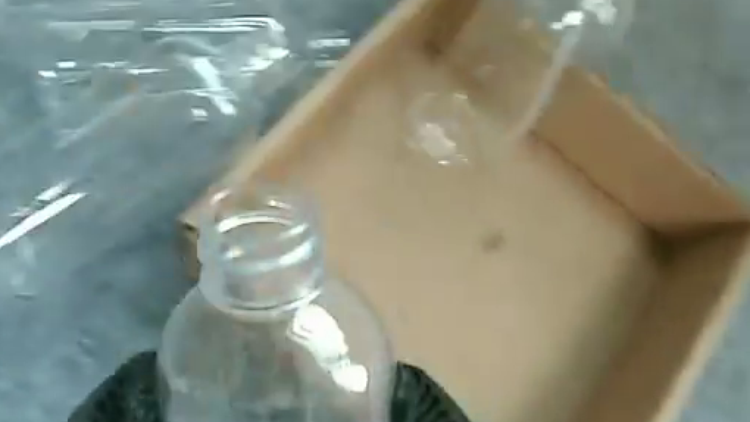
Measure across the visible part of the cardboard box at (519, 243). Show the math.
Actual size ~ 15.6 cm
Endpoints: (342, 62), (680, 408)
Apparent size = sqrt((680 - 342)**2 + (408 - 62)**2) = 484 px
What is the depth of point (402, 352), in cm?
24.0
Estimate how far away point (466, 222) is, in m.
0.26
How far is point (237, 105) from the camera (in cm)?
25.9
